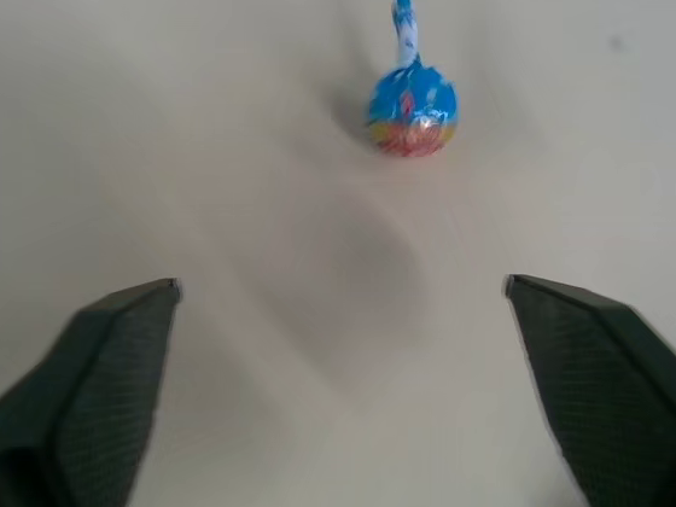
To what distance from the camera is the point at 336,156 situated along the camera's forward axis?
141 mm

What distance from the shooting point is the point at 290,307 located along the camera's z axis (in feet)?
0.41

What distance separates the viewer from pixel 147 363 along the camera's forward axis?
0.272 feet

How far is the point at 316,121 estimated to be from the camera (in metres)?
0.14

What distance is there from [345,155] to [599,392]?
3.65 inches

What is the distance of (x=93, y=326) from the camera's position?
7.0cm

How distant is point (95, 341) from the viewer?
0.07 m

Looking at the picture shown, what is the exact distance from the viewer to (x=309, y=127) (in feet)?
0.46

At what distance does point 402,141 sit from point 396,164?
12 mm

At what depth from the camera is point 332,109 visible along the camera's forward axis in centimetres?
14.3

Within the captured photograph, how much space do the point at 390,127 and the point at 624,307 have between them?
7.5 cm

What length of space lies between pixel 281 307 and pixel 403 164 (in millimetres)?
56

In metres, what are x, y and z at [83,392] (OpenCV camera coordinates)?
(-0.033, 0.018, 0.061)

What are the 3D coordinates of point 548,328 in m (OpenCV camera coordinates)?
(0.039, 0.014, 0.089)

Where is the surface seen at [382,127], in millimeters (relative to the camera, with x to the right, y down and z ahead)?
(12, -35, 131)

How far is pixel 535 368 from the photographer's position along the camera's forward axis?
0.313ft

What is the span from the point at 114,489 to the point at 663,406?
3.00 inches
